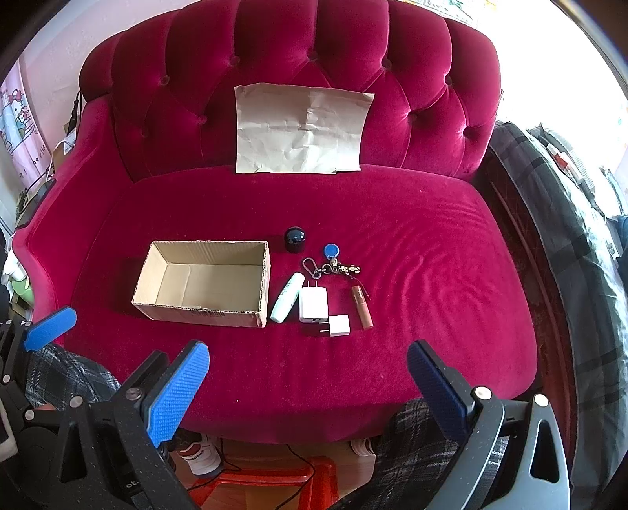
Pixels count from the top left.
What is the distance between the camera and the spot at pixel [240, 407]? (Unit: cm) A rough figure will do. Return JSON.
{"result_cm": 30}
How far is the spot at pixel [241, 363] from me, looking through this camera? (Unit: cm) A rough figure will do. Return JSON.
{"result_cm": 33}
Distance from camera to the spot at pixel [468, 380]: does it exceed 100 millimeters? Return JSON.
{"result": true}
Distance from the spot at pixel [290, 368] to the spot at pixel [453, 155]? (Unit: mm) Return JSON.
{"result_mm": 672}
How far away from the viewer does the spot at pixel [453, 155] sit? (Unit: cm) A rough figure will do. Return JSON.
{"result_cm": 53}
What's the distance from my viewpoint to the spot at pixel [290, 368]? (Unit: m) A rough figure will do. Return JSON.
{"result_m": 0.33}
